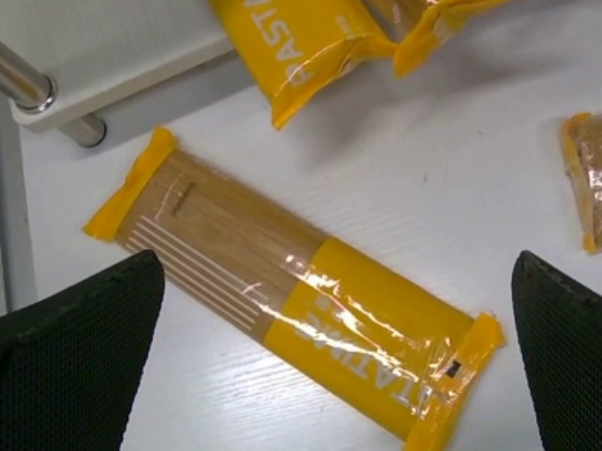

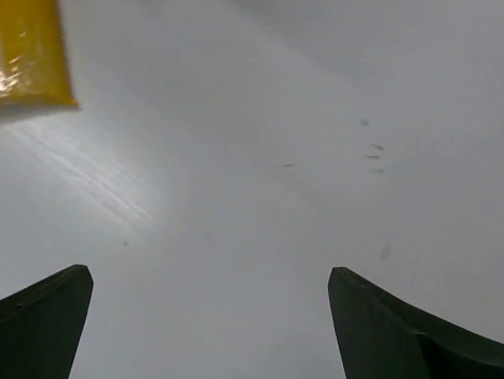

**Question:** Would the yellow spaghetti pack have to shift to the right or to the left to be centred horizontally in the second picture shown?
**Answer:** right

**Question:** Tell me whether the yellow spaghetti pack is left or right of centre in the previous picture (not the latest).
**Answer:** right

